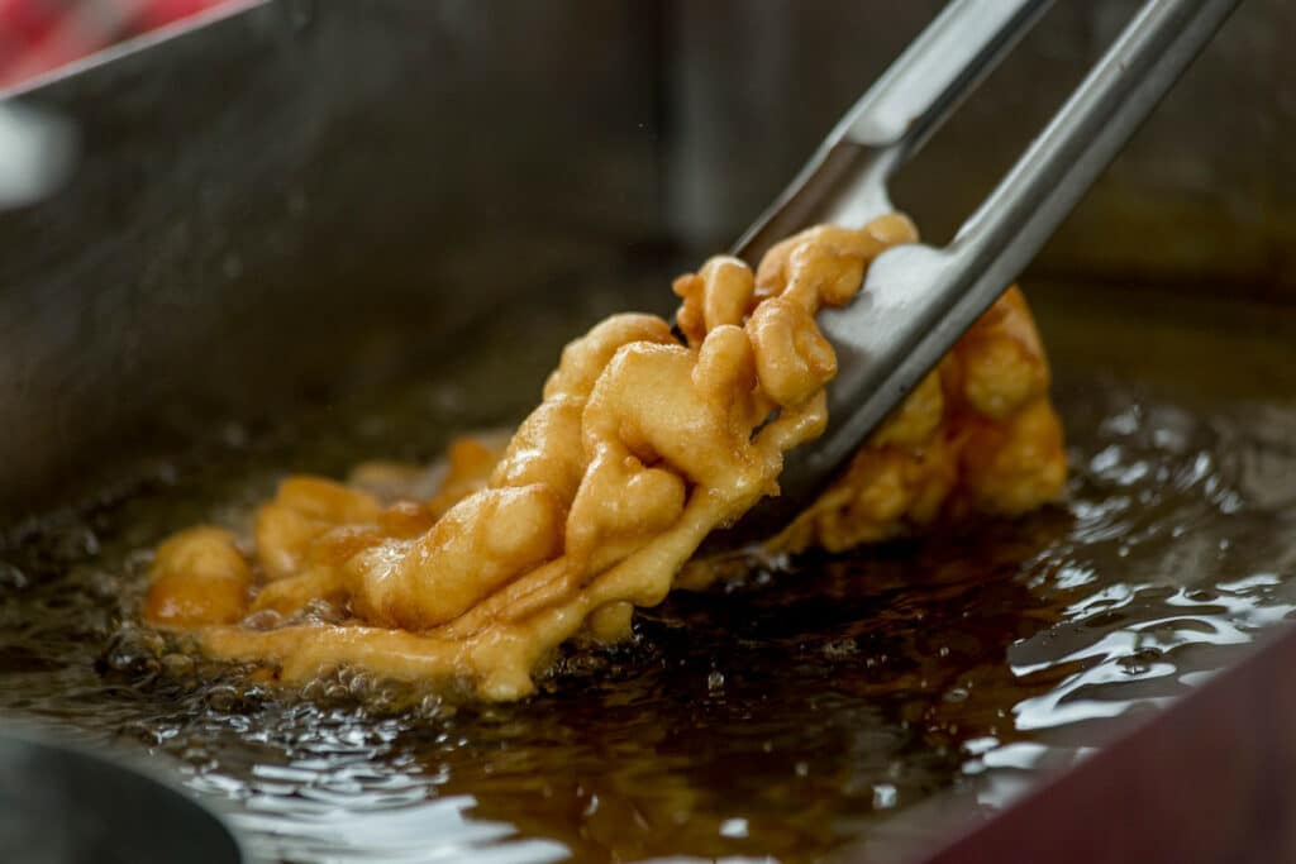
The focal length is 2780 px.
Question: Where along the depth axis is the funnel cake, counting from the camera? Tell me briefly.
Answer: Seen from the camera, the funnel cake lies at a depth of 0.461 metres.

